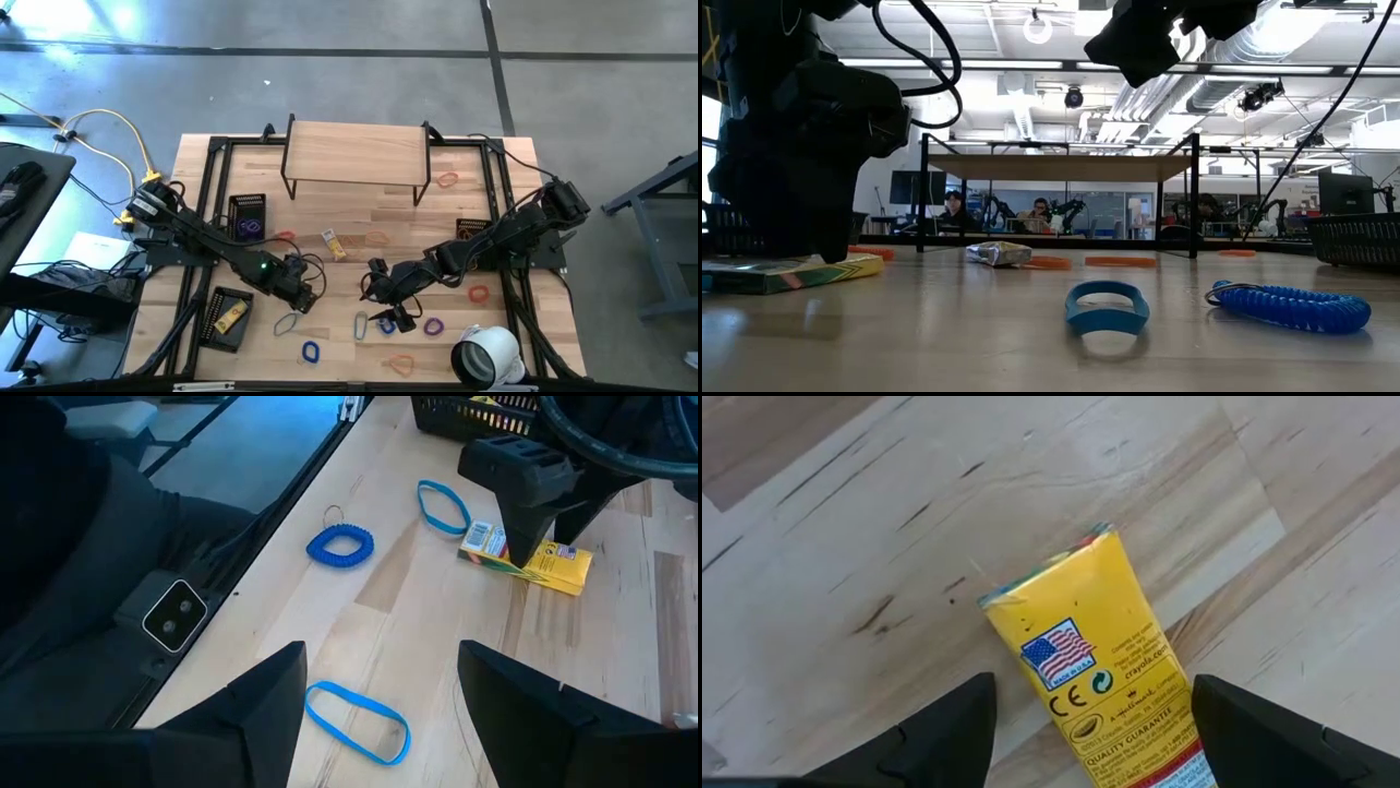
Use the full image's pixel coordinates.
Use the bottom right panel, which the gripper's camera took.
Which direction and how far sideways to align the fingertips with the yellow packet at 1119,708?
right by 0.5 centimetres
